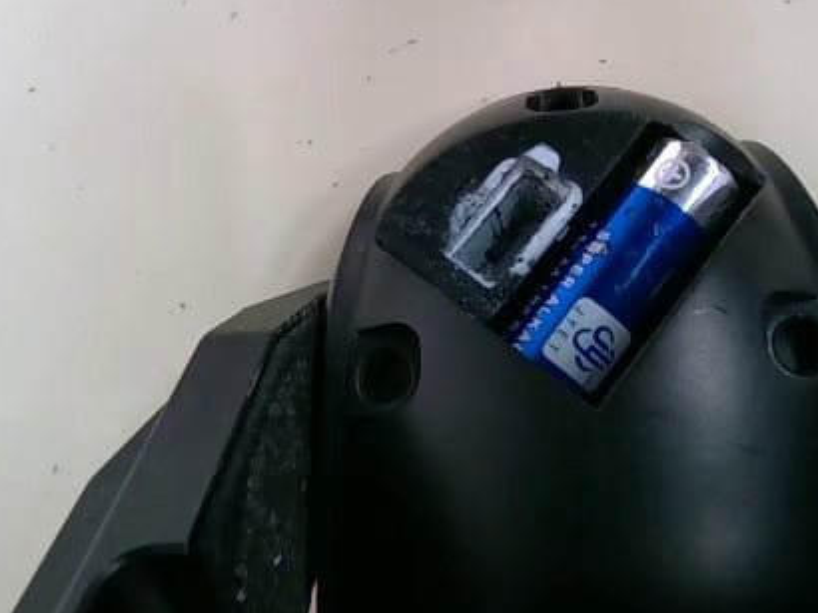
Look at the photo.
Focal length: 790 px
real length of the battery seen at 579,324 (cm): 2.9
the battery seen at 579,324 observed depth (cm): 7.9
